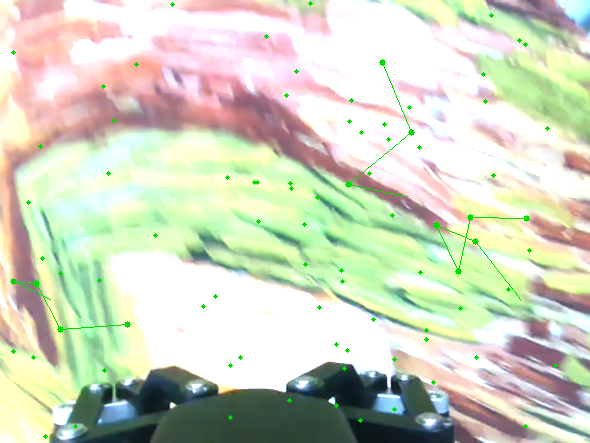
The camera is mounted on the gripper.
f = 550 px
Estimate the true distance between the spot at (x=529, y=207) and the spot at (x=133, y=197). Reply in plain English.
The estimated distance from the spot at (x=133, y=197) to the spot at (x=529, y=207) is 212 mm.
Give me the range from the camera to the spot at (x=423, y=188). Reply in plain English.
The camera sees the spot at (x=423, y=188) at a depth of 302 mm.
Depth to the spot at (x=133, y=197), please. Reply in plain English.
In camera coordinates, the spot at (x=133, y=197) has a depth of 284 mm.
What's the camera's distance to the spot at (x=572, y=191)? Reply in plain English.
From the lens, the spot at (x=572, y=191) is about 312 mm away.
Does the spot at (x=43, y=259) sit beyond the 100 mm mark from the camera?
yep
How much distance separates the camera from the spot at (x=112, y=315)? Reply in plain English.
From the viewpoint of this photo, the spot at (x=112, y=315) is 284 mm away.
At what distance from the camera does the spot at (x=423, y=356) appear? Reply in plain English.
In this image, the depth of the spot at (x=423, y=356) is roughly 303 mm.
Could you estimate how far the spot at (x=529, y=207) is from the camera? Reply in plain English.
The z-distance from the camera to the spot at (x=529, y=207) is 310 mm.
